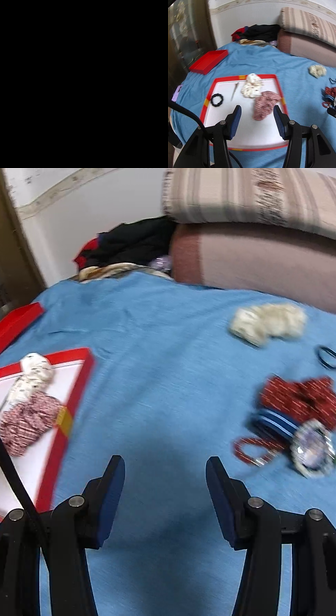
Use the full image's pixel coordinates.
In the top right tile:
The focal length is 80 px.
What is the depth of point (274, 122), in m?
0.21
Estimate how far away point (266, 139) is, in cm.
17.5
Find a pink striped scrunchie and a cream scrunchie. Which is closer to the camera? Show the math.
Pink striped scrunchie: pixel (264, 104), depth ≈ 20.9 cm
Cream scrunchie: pixel (252, 86), depth ≈ 26.2 cm
Comparison: 20.9 < 26.2
Closer to the camera: pink striped scrunchie
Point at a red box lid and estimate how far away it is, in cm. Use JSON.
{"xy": [208, 62], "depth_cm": 46.7}
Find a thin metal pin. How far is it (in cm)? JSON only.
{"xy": [234, 90], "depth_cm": 29.2}
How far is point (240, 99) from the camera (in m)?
0.26
